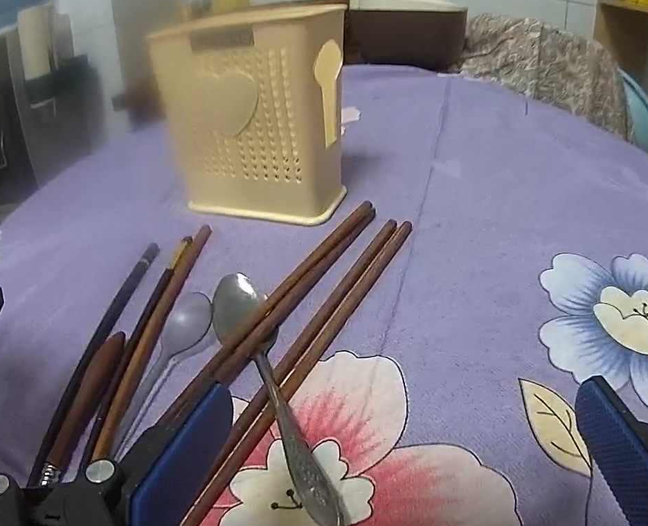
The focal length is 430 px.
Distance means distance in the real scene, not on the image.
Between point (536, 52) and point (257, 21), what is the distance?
67.1cm

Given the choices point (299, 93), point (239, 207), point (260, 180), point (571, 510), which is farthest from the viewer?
point (239, 207)

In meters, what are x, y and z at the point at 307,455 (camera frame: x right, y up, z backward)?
(-0.010, -0.081, -0.167)

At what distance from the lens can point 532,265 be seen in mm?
255

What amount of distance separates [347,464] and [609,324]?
6.59 inches

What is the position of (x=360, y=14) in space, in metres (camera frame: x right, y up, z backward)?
(0.052, 0.476, -0.718)

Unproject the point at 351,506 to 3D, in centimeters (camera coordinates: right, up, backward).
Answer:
(0.7, -9.8, -15.2)

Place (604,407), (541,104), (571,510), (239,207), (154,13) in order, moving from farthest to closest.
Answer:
(154,13)
(541,104)
(239,207)
(571,510)
(604,407)

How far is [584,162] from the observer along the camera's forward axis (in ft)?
1.19

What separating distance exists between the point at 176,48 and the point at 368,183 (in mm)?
196

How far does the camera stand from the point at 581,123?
44.9 centimetres

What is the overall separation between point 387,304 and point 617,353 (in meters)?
0.14

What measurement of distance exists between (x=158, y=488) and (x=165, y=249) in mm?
264

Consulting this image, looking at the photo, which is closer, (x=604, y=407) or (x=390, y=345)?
(x=604, y=407)

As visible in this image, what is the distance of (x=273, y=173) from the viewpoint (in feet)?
1.00

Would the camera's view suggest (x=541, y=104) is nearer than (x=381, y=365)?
No

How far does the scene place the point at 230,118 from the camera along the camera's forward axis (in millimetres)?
286

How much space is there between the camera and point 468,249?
276 millimetres

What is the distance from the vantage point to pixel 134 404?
203 mm

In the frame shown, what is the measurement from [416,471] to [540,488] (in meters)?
0.05

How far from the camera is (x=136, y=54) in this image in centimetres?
96.9

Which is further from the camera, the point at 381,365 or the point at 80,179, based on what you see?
the point at 80,179

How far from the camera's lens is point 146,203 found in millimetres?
377
